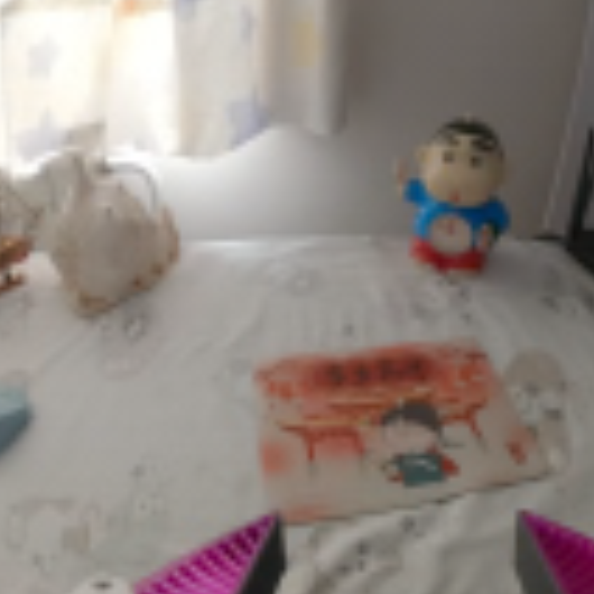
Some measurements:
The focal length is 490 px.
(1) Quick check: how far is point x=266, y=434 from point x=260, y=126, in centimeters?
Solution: 58.7
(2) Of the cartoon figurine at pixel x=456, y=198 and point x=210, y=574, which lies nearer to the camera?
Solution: point x=210, y=574
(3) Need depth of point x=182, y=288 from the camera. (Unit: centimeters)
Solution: 66.0
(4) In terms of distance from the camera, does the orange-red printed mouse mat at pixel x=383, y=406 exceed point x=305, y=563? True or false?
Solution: true
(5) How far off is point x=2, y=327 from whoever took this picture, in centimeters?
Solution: 59.2
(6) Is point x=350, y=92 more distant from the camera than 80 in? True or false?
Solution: false
